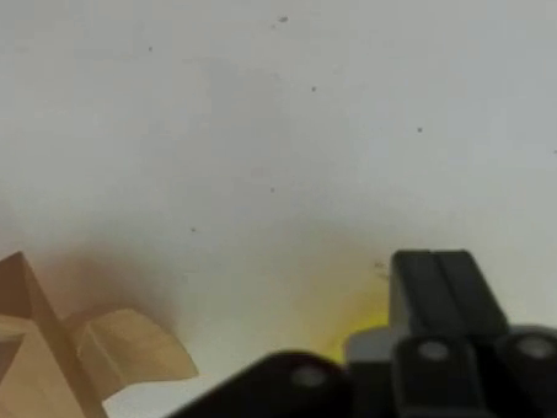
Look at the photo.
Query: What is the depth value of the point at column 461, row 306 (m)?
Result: 0.143 m from the camera.
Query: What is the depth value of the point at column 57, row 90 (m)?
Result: 0.238 m from the camera.
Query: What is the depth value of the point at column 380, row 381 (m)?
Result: 0.128 m from the camera.
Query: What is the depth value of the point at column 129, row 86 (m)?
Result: 0.240 m from the camera.
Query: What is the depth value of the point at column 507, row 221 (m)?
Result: 0.250 m from the camera.
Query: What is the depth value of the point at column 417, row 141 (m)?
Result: 0.247 m from the camera.
